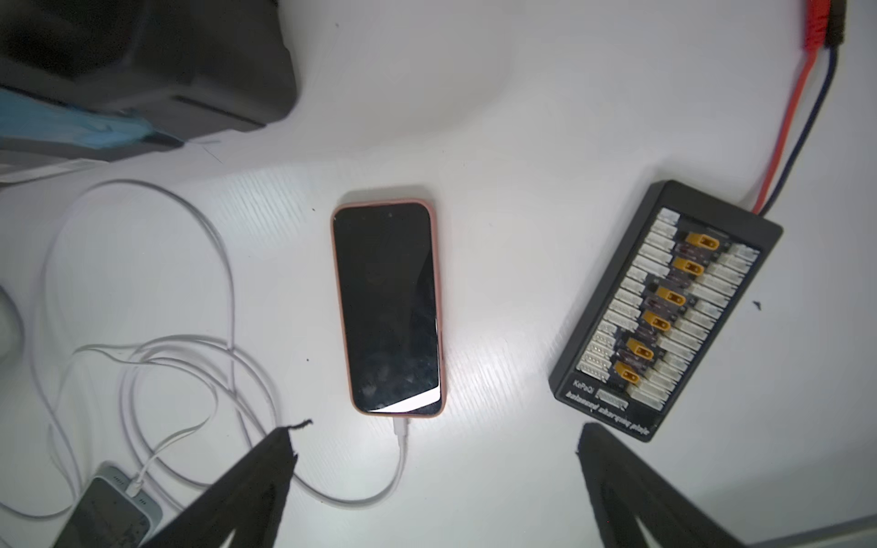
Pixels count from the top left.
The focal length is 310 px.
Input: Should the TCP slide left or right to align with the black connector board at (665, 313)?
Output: right
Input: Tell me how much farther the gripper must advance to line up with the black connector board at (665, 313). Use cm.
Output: Estimated 9.3 centimetres.
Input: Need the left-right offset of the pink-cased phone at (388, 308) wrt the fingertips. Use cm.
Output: Something like 3.4 centimetres left.
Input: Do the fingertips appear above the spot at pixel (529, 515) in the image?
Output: Yes.
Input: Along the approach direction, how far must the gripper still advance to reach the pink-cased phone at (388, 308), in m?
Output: 0.122 metres more.
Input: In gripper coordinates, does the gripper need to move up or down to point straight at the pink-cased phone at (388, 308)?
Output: Go down.
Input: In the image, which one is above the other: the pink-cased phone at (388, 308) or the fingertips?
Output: The pink-cased phone at (388, 308) appears above the fingertips in the image.
